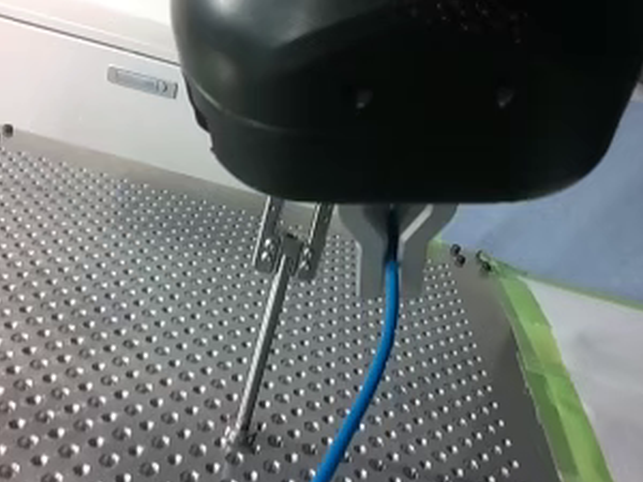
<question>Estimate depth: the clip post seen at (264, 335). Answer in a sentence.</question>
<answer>From where the picture was taken, the clip post seen at (264, 335) is about 13.2 in away.</answer>
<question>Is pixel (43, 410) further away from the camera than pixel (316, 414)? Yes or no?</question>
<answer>No.</answer>
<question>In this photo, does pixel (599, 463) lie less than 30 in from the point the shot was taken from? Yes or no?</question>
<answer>Yes.</answer>
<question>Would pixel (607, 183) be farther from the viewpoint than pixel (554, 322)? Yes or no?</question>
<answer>Yes.</answer>
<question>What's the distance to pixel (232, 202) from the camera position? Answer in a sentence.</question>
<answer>The range from the camera to pixel (232, 202) is 27.0 in.</answer>
